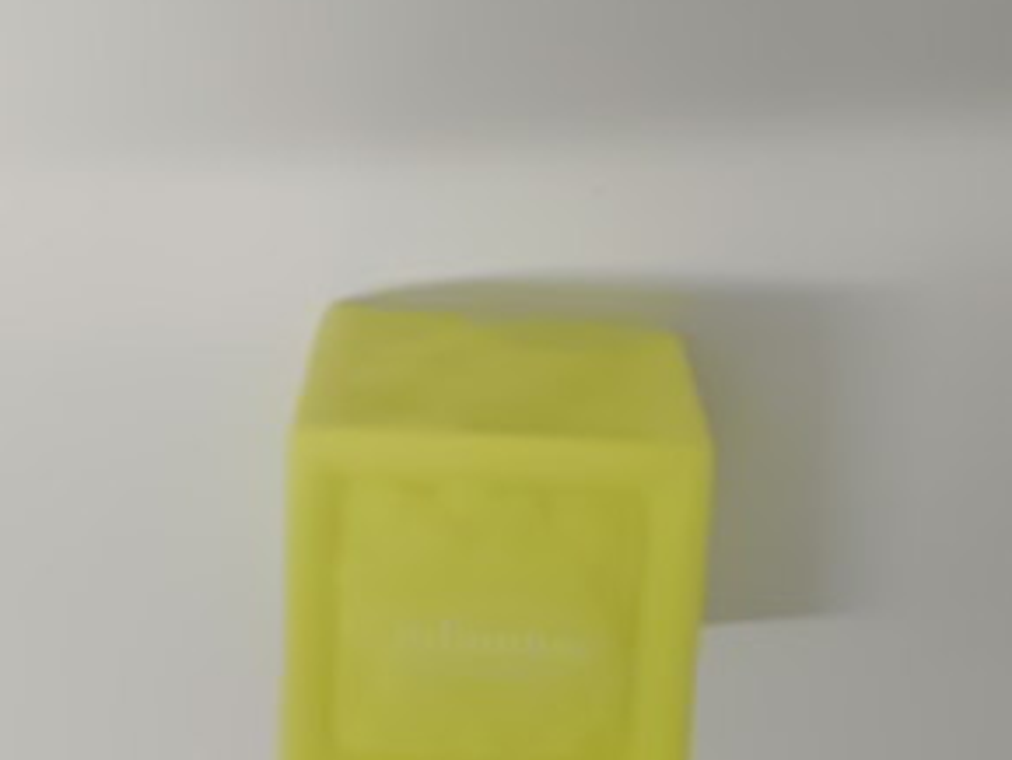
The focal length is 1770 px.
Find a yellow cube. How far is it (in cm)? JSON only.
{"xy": [498, 474], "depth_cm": 22.3}
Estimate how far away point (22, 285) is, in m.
0.270
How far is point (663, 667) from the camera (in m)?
0.229
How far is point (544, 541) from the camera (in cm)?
22.6
